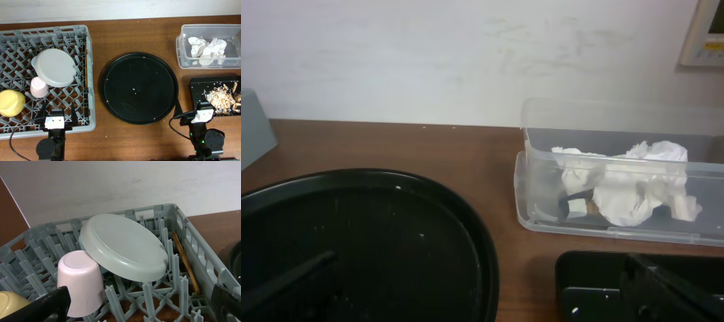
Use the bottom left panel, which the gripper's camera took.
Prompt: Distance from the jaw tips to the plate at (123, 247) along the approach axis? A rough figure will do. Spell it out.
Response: six inches

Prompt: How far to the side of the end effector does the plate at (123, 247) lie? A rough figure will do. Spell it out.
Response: left one inch

